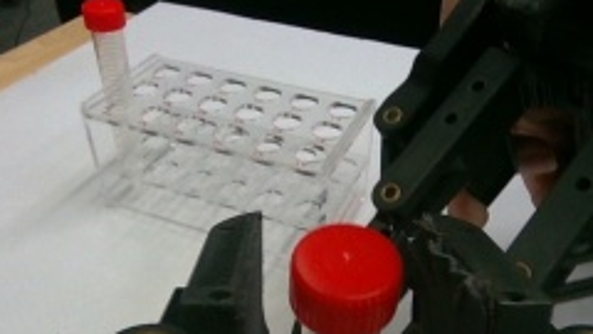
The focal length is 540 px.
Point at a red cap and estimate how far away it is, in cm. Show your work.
Pixel: (347, 270)
Edge pixels: (290, 280), (401, 280)
Size in the image = 401 − 290 = 111 px
Actual size ≈ 2.0 cm
Distance = focal length × actual size ÷ size in the image = 540 × 2.0 ÷ 111 = 9.7 cm
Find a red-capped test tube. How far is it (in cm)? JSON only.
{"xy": [105, 13], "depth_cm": 27.3}
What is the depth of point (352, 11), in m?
0.931
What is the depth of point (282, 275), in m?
0.309
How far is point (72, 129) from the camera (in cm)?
42.6
